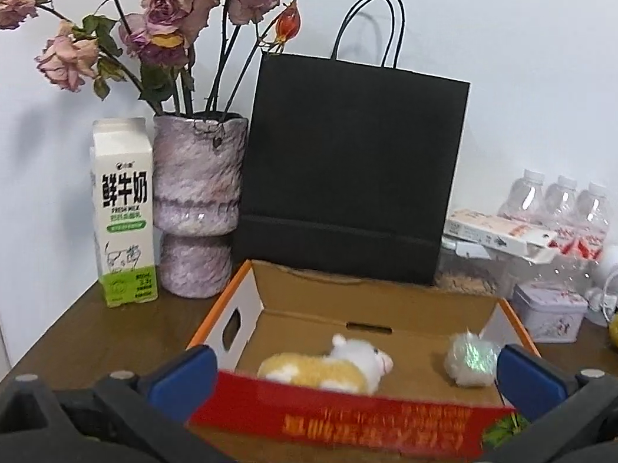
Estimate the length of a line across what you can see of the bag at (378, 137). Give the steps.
True size ≈ 24.8 cm
Edge pixels: (251, 115), (457, 151)
Apparent size = √((457 - 251)² + (151 - 115)²) = 209 px
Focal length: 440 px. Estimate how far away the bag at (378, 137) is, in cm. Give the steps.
Distance = focal length · true size / apparent size = 440 · 24.8 / 209 = 52.2 cm
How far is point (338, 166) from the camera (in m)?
0.518
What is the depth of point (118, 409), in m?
0.076
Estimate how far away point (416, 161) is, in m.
0.514
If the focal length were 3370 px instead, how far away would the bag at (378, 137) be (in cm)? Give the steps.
Distance = focal length · true size / apparent size = 3370 · 24.8 / 209 = 399.9 cm
